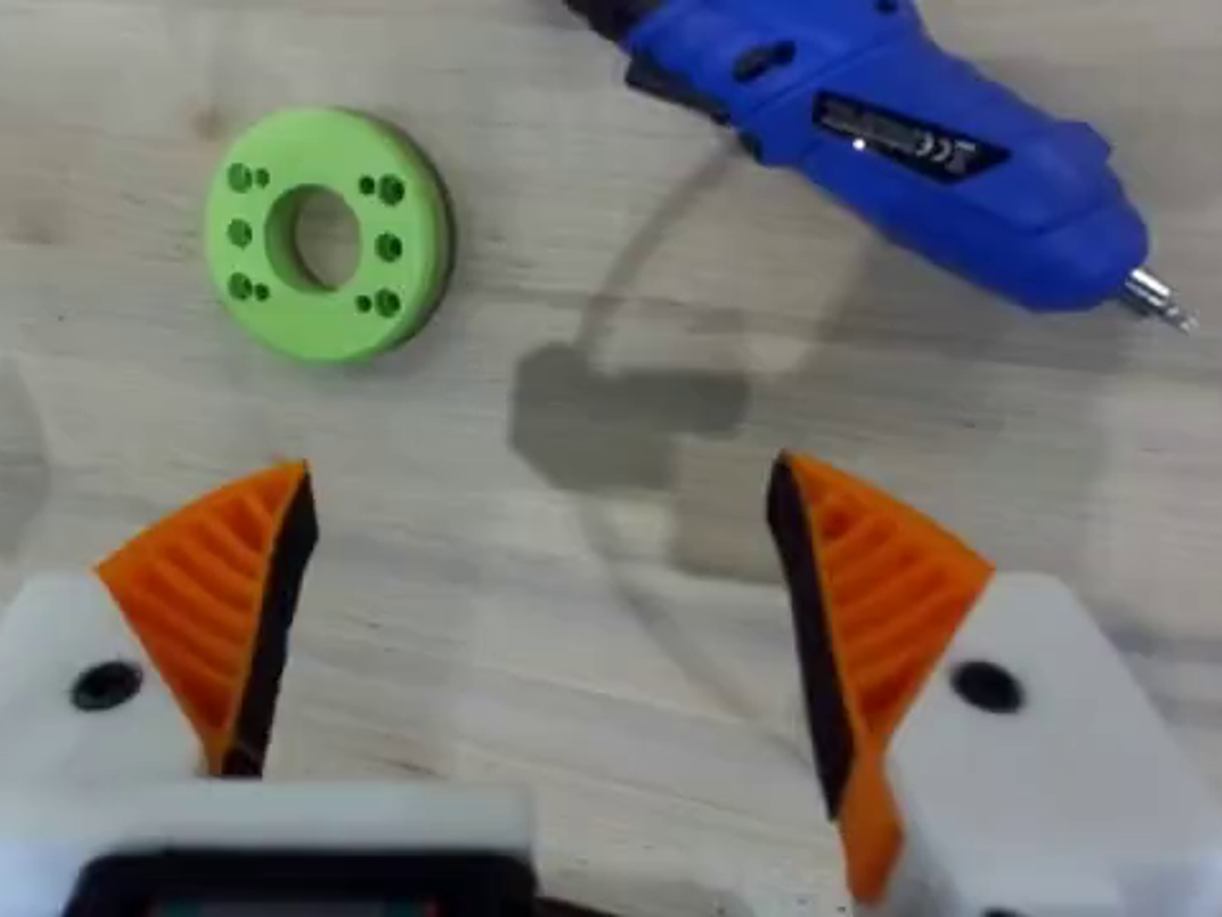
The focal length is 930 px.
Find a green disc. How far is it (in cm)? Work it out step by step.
Position in the image: (311, 151)
Opposite edges: (328, 110), (328, 360)
Size in the image = 360 − 110 = 250 px
True size ≈ 8.7 cm
Depth = focal length × true size ÷ size in the image = 930 × 8.7 ÷ 250 = 32.4 cm
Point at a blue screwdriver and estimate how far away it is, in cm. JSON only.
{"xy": [978, 177], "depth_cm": 24.7}
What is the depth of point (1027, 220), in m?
0.251
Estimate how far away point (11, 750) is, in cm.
11.3
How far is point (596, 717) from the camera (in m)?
0.369
